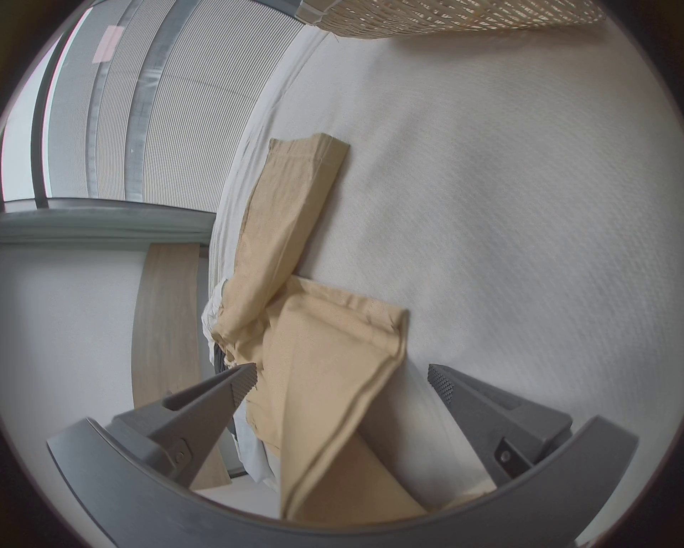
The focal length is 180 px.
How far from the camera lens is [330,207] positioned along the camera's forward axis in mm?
145

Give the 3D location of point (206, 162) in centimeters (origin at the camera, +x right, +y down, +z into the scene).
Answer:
(-83.4, -69.2, 87.5)

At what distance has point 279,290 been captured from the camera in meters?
0.18

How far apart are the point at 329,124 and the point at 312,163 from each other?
6.1 cm

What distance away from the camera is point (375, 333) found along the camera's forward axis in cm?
10.3

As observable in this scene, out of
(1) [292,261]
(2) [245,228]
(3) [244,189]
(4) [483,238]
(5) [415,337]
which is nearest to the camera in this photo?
(4) [483,238]

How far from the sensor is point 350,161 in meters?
0.13

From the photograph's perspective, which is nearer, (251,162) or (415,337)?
(415,337)

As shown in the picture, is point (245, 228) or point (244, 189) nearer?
point (245, 228)

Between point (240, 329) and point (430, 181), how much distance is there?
233 millimetres

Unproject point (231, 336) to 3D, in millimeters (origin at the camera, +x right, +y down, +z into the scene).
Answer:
(-141, 79, 209)

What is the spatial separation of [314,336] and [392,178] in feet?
0.37

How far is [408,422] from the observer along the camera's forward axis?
8.6 cm

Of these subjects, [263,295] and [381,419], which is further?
[263,295]

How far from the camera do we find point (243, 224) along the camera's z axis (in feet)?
1.16

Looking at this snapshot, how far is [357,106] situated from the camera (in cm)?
12.1

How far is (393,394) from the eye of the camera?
97 mm

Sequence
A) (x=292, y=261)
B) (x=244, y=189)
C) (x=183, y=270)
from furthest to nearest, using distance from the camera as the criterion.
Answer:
(x=183, y=270) > (x=244, y=189) > (x=292, y=261)

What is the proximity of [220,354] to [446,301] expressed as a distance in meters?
0.59

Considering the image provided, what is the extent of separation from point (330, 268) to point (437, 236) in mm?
84

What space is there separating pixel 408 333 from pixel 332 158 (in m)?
0.13

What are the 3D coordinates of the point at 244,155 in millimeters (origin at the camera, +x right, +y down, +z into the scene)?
(-322, -391, 503)

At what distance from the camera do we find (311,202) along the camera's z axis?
14.0cm
